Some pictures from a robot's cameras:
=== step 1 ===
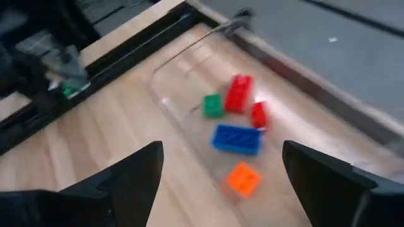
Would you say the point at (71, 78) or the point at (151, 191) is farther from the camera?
point at (71, 78)
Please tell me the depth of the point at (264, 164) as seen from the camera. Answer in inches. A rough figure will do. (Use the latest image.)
11
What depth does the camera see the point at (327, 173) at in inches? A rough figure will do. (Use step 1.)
3
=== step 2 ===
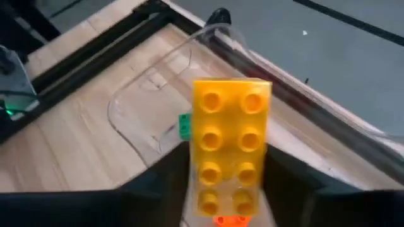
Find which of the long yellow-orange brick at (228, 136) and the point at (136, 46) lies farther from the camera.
point at (136, 46)
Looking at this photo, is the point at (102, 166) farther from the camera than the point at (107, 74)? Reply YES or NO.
NO.
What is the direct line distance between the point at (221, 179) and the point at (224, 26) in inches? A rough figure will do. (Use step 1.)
12
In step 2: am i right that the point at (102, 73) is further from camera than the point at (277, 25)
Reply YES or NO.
NO.
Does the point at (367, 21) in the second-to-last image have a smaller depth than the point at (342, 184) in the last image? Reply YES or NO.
NO.
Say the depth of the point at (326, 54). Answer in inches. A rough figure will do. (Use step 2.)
56
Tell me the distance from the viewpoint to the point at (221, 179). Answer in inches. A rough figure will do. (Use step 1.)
11
